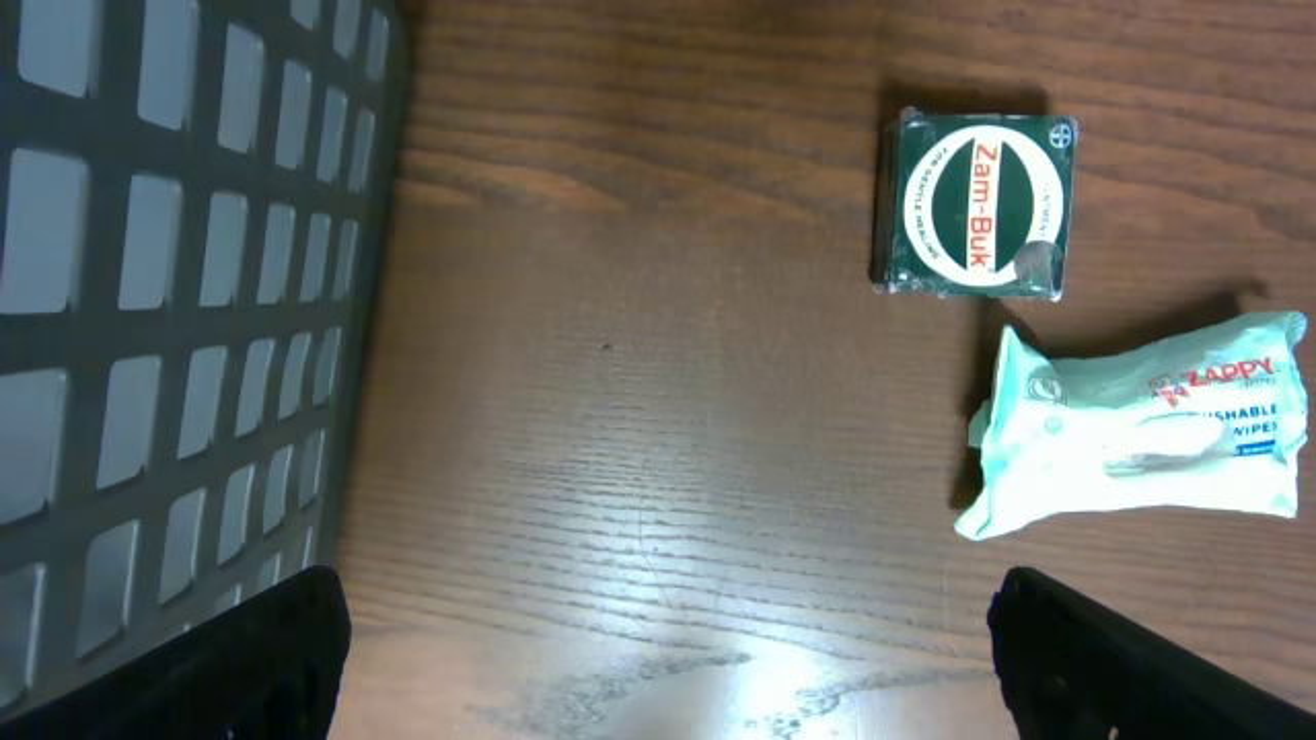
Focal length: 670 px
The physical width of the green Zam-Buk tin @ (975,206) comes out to 65 mm.
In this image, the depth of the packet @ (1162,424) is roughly 225 mm.
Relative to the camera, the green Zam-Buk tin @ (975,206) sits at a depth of 233 mm.
